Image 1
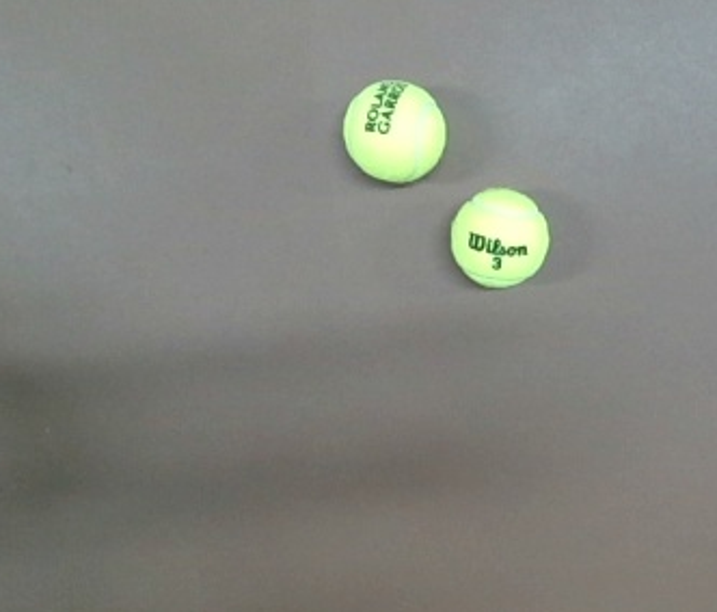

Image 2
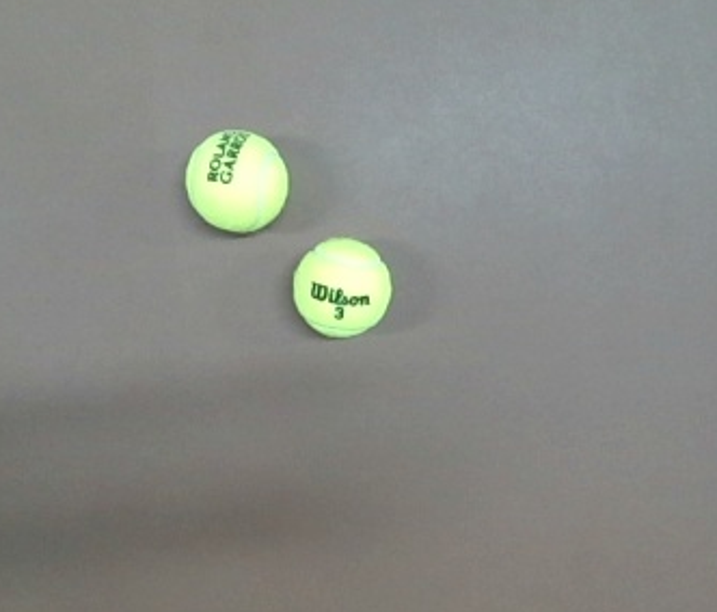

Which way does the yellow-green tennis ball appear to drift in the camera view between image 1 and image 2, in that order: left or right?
left
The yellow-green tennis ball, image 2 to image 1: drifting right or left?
right
